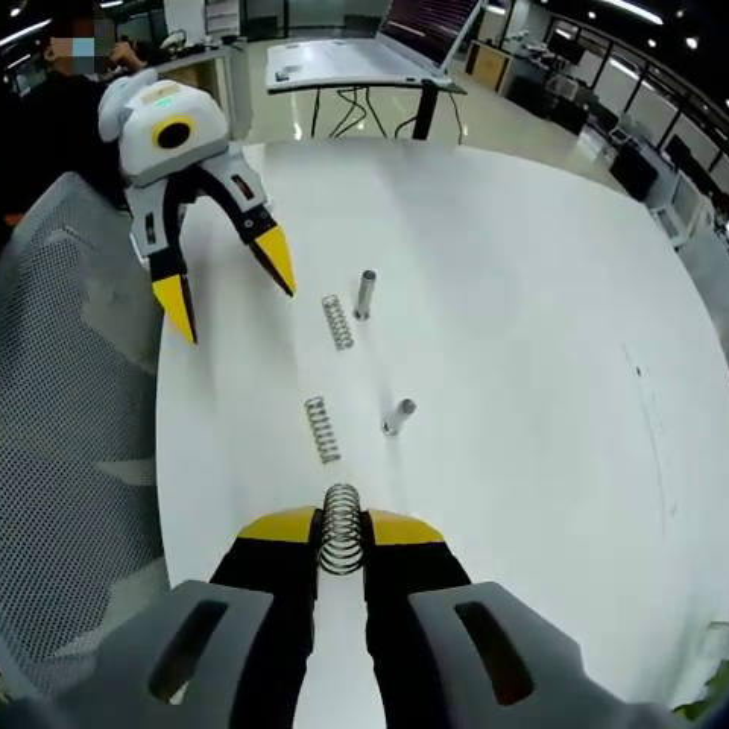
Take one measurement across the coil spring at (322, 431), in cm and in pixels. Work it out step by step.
True span ≈ 5.4 cm
Endpoints: (312, 398), (331, 460)
Span in the image = √((331 - 312)² + (460 - 398)²) = 65 px
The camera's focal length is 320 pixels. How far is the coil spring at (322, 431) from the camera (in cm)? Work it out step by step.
Depth = focal length × true span / span in the image = 320 × 5.4 / 65 = 26.6 cm
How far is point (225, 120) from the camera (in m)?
0.159
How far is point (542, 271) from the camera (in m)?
0.350
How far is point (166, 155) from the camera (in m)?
0.157
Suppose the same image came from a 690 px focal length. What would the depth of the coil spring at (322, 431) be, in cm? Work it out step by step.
Depth = focal length × true span / span in the image = 690 × 5.4 / 65 = 57.3 cm
